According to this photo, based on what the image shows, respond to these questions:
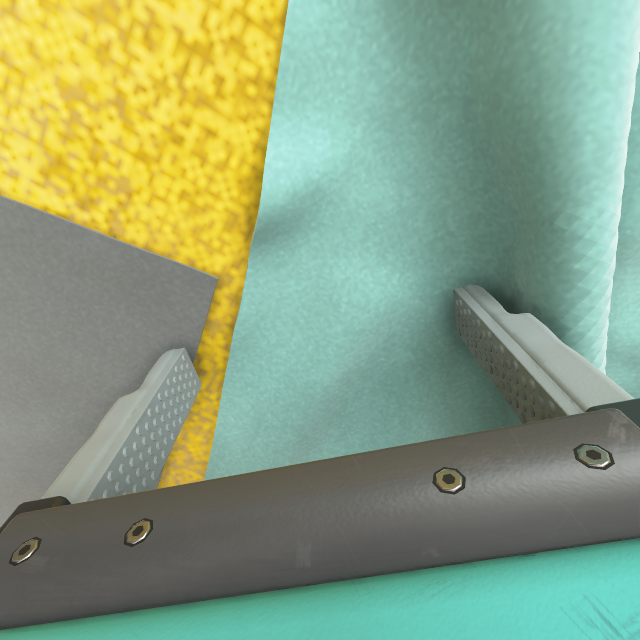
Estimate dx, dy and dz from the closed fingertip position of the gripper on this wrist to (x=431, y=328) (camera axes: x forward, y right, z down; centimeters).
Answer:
(0.1, 4.7, -0.5)

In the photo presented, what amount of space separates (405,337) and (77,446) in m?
0.166

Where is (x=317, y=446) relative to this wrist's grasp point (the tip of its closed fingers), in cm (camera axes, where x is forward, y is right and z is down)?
(2.8, -0.1, 5.4)

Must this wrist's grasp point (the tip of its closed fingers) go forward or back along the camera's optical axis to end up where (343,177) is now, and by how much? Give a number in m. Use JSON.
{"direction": "back", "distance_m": 0.027}

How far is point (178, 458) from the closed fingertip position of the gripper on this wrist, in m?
0.101

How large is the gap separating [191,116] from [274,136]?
28 millimetres

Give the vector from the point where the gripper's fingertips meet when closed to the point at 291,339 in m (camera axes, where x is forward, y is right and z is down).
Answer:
(0.002, -0.012, 0.000)

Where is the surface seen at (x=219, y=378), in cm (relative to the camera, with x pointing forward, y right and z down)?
(16.5, -4.5, 2.6)

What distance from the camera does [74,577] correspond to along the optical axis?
0.056 meters

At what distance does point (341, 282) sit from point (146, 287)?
7.7 cm

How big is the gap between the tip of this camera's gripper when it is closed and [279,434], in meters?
0.053

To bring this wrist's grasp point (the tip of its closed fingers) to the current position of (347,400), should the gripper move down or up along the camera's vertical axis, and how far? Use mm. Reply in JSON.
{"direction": "down", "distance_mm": 29}

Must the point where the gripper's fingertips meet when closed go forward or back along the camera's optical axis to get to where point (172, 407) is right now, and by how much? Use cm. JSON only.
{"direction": "back", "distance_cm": 1.8}

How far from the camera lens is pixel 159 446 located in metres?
0.120

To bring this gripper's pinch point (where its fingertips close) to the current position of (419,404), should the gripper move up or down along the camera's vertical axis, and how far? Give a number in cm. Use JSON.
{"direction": "down", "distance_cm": 3.1}

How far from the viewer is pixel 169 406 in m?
0.132

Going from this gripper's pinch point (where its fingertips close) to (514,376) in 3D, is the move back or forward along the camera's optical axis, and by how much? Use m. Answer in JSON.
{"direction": "back", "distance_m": 0.054}

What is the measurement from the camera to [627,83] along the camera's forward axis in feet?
0.280

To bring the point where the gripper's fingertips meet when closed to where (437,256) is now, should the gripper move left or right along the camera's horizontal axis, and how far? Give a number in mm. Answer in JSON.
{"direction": "right", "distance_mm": 45}

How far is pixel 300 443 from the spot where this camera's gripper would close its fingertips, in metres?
0.057
